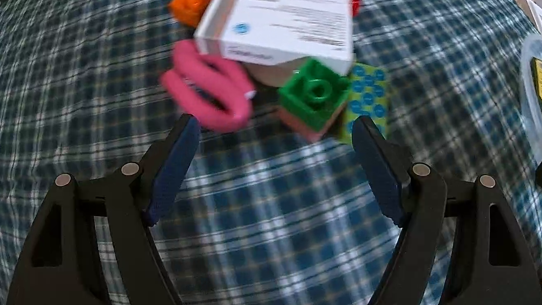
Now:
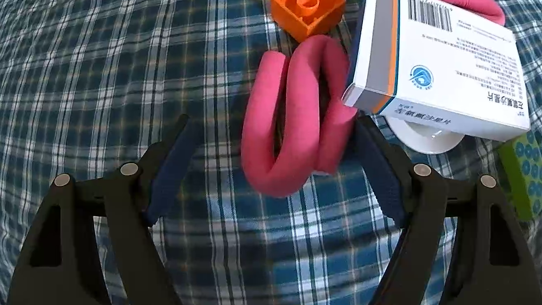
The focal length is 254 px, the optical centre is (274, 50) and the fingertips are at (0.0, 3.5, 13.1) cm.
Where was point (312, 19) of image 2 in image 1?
[199, 11]
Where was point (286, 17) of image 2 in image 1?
[181, 12]
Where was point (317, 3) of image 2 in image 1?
[200, 0]
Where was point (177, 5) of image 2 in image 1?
[118, 14]
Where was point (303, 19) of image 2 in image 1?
[192, 12]
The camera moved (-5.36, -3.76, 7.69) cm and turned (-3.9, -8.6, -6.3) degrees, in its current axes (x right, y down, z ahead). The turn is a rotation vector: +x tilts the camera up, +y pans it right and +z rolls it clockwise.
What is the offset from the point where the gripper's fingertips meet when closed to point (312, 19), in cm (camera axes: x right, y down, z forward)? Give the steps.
In image 1: (199, 11)
Lens distortion: too large to triangulate
Estimated depth ≈ 13.8 cm
Right of the camera = (x - centre x) * depth / focal length = (312 - 274) * 13.8 / 254 = 2.1 cm
Down from the camera = (y - centre y) * depth / focal length = (19 - 50) * 13.8 / 254 = -1.7 cm
Offset = (right, down, depth) - fingertips = (2.1, -1.7, 13.8) - (0.0, 3.5, 13.1) = (2.1, -5.2, 0.7) cm
Would closing now pinch that exact spot? no
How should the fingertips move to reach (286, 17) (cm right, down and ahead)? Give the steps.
In image 1: (181, 12)
Lens distortion: too large to triangulate
Estimated depth ≈ 14.2 cm
Right of the camera = (x - centre x) * depth / focal length = (286 - 274) * 14.2 / 254 = 0.7 cm
Down from the camera = (y - centre y) * depth / focal length = (17 - 50) * 14.2 / 254 = -1.8 cm
Offset = (right, down, depth) - fingertips = (0.7, -1.8, 14.2) - (0.0, 3.5, 13.1) = (0.7, -5.3, 1.1) cm
Would closing now pinch that exact spot? no
